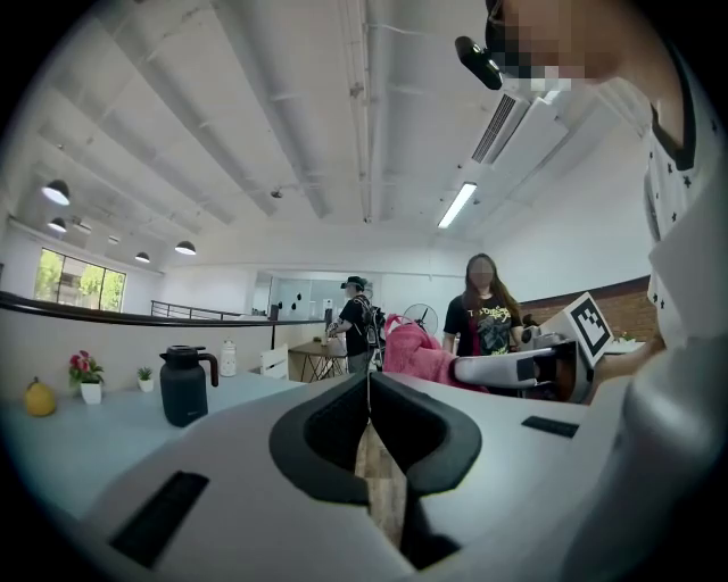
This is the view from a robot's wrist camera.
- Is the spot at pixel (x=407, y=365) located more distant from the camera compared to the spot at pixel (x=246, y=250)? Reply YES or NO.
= NO
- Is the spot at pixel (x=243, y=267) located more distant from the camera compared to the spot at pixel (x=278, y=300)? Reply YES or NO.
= NO
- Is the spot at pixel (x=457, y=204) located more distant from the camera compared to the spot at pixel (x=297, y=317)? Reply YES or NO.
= NO
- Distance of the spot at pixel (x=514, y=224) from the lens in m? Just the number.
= 2.69
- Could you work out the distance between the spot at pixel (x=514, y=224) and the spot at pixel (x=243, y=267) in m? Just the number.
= 6.40
